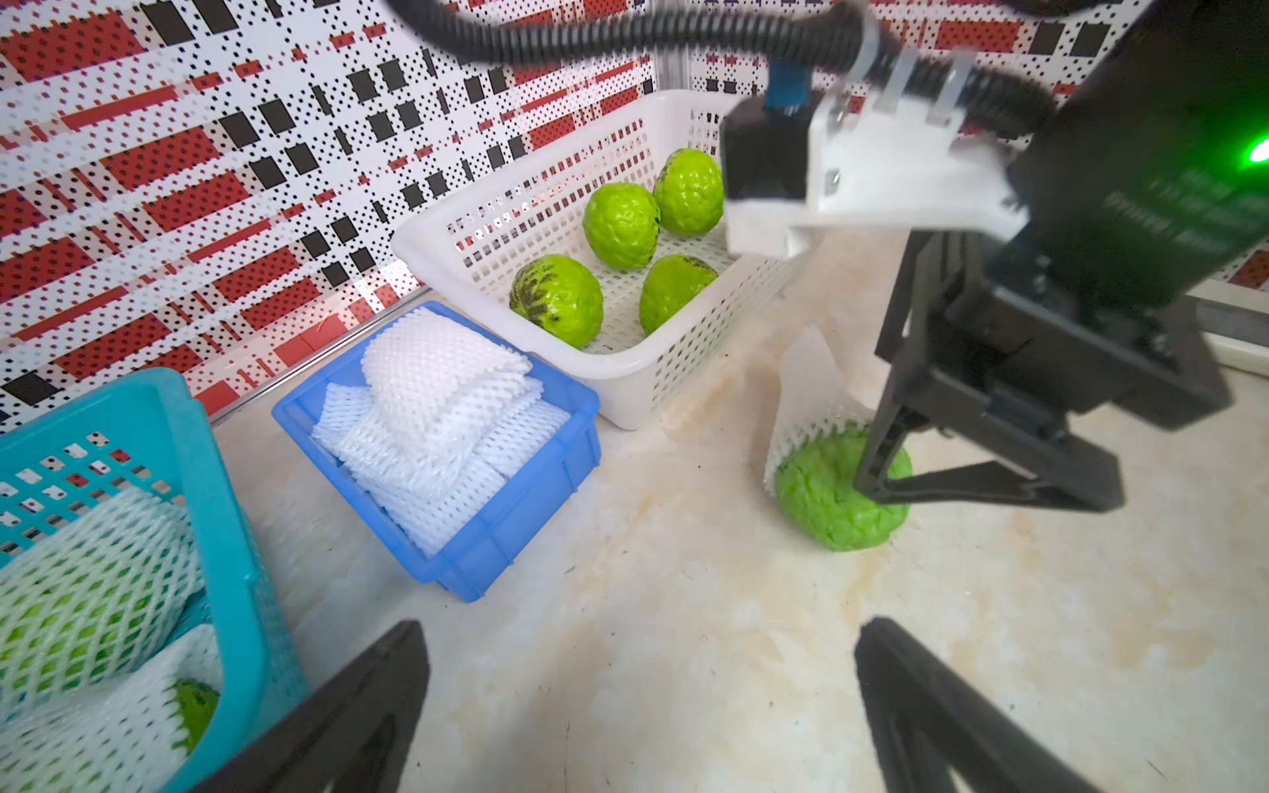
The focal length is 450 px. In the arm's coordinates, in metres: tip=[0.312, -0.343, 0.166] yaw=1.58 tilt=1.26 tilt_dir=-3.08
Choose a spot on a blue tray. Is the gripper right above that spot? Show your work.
Blue tray: at (491, 540)
Where the gripper would land: (691, 763)
Error right in the image ≈ -0.100 m
Error up in the image ≈ 0.087 m
Image right, in the arm's axes = (cos(yaw), sin(yaw)) = (cos(1.58), sin(1.58)) = (-0.009, 1.000)
Image up, in the arm's axes = (-sin(yaw), cos(yaw)) = (-1.000, -0.009)
Move = error right × image right + error up × image up = -0.100 × (-0.009, 1.000) + 0.087 × (-1.000, -0.009) = (-0.086, -0.101) m
Target = tip + move = (0.312, -0.343) + (-0.086, -0.101) = (0.226, -0.444) m
Length of the move = √((-0.086)² + (-0.101)²) = 0.133 m
Lined up (within 0.02 m)? 0.133 ≥ 0.02, so no
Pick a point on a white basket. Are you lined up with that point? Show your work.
White basket: at (513, 219)
Where the gripper would land: (691, 763)
Error right in the image ≈ -0.130 m
Error up in the image ≈ 0.364 m
Image right, in the arm's axes = (cos(yaw), sin(yaw)) = (cos(1.58), sin(1.58)) = (-0.009, 1.000)
Image up, in the arm's axes = (-sin(yaw), cos(yaw)) = (-1.000, -0.009)
Move = error right × image right + error up × image up = -0.130 × (-0.009, 1.000) + 0.364 × (-1.000, -0.009) = (-0.363, -0.133) m
Target = tip + move = (0.312, -0.343) + (-0.363, -0.133) = (-0.051, -0.476) m
Length of the move = √((-0.363)² + (-0.133)²) = 0.387 m
Lined up (within 0.02 m)? 0.387 ≥ 0.02, so no
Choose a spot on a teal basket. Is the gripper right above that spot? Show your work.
Teal basket: at (129, 436)
Where the gripper would land: (691, 763)
Error right in the image ≈ -0.321 m
Error up in the image ≈ 0.140 m
Image right, in the arm's axes = (cos(yaw), sin(yaw)) = (cos(1.58), sin(1.58)) = (-0.009, 1.000)
Image up, in the arm's axes = (-sin(yaw), cos(yaw)) = (-1.000, -0.009)
Move = error right × image right + error up × image up = -0.321 × (-0.009, 1.000) + 0.140 × (-1.000, -0.009) = (-0.137, -0.322) m
Target = tip + move = (0.312, -0.343) + (-0.137, -0.322) = (0.175, -0.665) m
Length of the move = √((-0.137)² + (-0.322)²) = 0.350 m
Lined up (within 0.02 m)? 0.350 ≥ 0.02, so no
